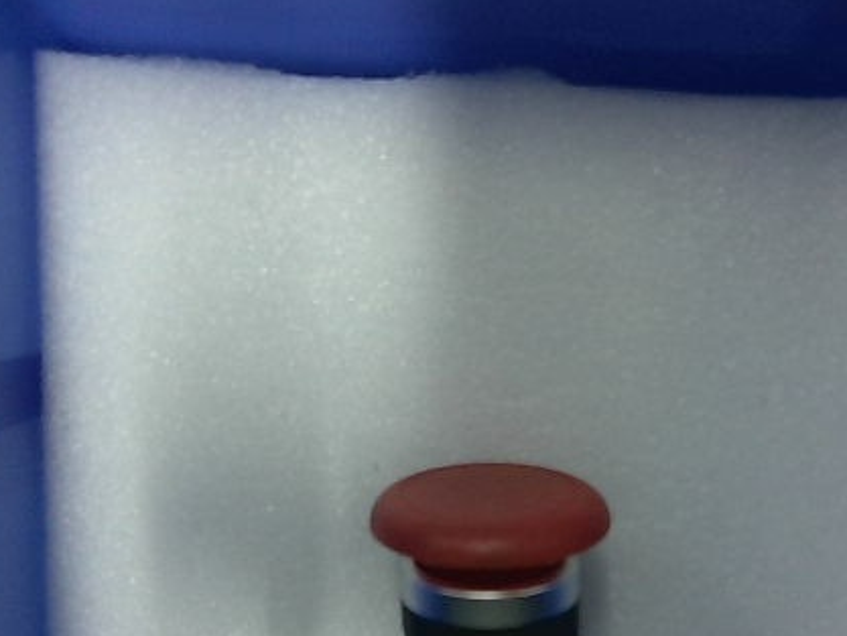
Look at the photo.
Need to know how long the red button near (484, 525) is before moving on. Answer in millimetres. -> 42 millimeters
